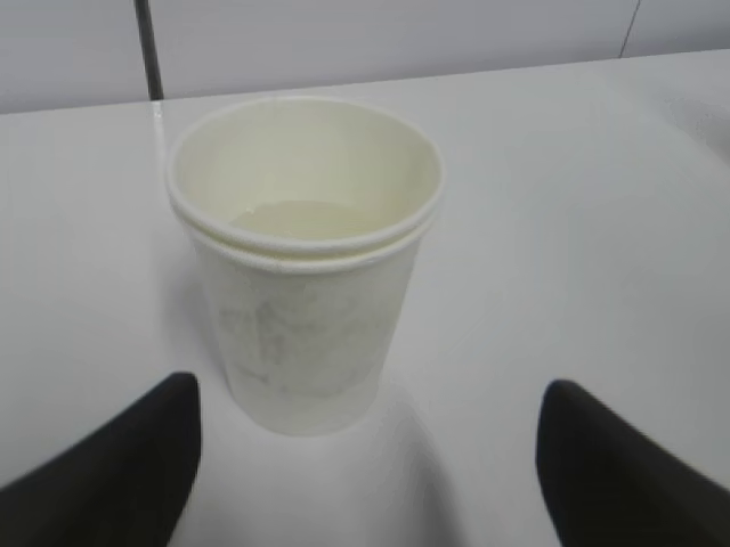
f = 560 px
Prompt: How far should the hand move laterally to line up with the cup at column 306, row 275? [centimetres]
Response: left by 1.5 centimetres

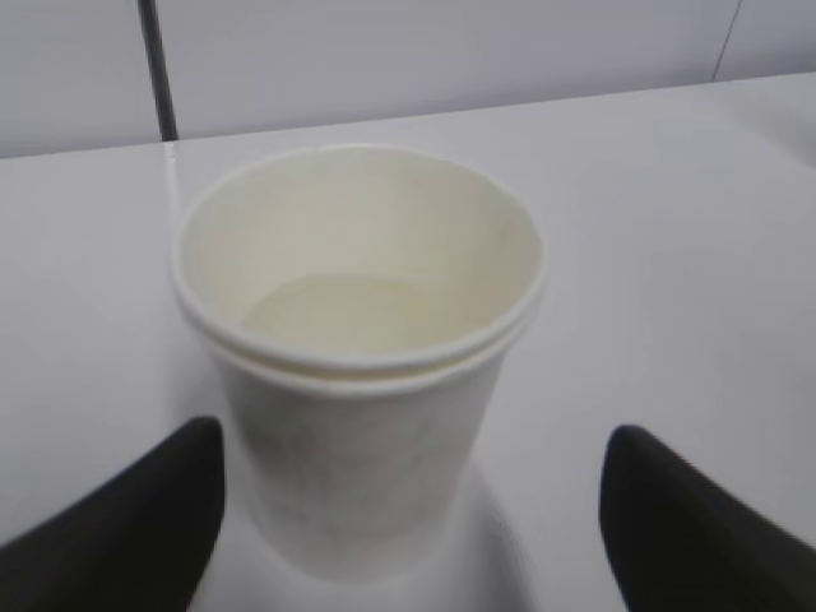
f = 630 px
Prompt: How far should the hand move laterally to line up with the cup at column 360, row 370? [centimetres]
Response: left by 0.9 centimetres

